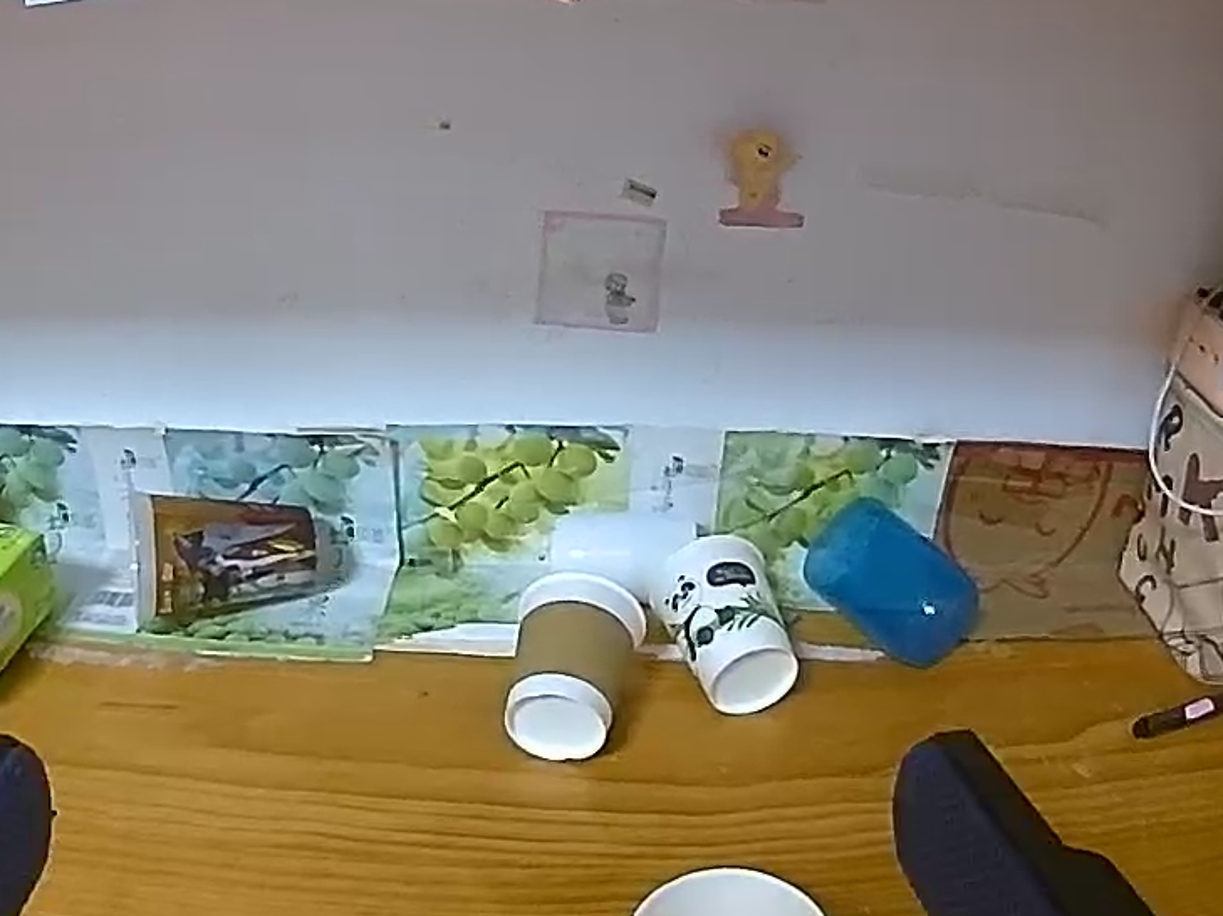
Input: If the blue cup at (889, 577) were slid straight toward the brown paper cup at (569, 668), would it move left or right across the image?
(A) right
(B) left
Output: B
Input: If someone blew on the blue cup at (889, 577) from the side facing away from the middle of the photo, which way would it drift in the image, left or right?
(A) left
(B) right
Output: A
